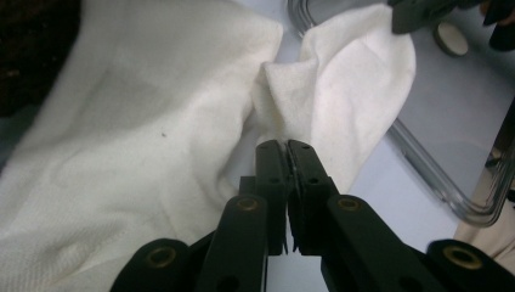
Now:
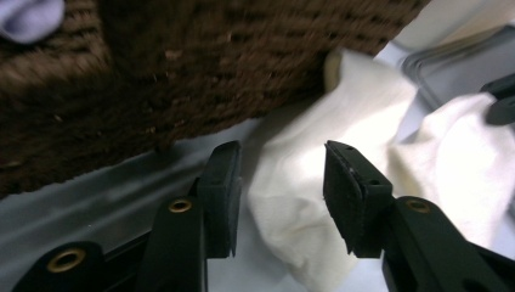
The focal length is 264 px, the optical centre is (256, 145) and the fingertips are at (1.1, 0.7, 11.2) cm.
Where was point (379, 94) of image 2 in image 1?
[209, 40]
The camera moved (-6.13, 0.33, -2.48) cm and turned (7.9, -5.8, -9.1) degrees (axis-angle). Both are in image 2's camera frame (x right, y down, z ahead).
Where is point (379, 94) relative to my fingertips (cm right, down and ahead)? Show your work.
In image 1: (209, 40)
Lens distortion: small
Without the rotation = (209, 40) rotated by (-7.9, 5.8, 9.1) degrees = (251, 77)
Parallax in x = 251 - 379 = -128 px
Pixels from centre = 251 - 256 = -5 px
Depth = (focal length * move right - pixels from centre * move ahead) / parallax = (264 * (-6.13) - (-5) * (-2.48)) / (-128) = (-1618.32 - 12.4) / (-128) = -1630.72 / (-128) = 12.7 cm
Right of the camera = (x - centre x) * depth / focal length = (379 - 256) * 12.7 / 264 = 5.9 cm
Down from the camera = (y - centre y) * depth / focal length = (94 - 145) * 12.7 / 264 = -2.5 cm
From the fingertips = (right, down, depth) - fingertips = (5.9, -2.5, 12.7) - (1.1, 0.7, 11.2) = (4.8, -3.2, 1.5) cm
If I closed now, would that point be between the fingertips? no
